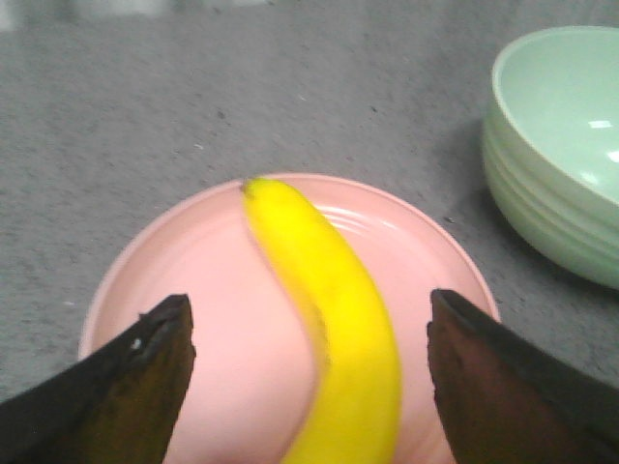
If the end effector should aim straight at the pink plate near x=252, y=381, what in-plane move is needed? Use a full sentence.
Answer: Before approaching the pink plate near x=252, y=381, the arm must first move 2.6 cm left and 8.8 cm down.
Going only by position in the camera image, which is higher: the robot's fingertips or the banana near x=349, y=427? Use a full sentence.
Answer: In the camera image, the robot's fingertips appear higher than the banana near x=349, y=427.
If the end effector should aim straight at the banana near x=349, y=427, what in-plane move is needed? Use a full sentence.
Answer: Before approaching the banana near x=349, y=427, the arm must first move 1.6 cm right and 6.8 cm down.
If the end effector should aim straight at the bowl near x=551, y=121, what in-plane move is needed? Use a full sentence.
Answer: Before approaching the bowl near x=551, y=121, the arm must first move 18.3 cm right and 1.0 cm up.
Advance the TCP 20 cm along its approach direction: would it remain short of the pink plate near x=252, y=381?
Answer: No.
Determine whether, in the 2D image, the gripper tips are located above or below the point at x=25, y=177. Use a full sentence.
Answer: The gripper tips appear below the point at x=25, y=177 in the 2D image.
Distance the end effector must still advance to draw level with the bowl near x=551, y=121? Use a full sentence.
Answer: Along the gripper's pointing direction, the bowl near x=551, y=121 lies ahead of the fingertips by 25.8 cm.
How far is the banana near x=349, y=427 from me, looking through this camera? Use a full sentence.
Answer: The picture puts the banana near x=349, y=427 at a depth of 18.1 cm.
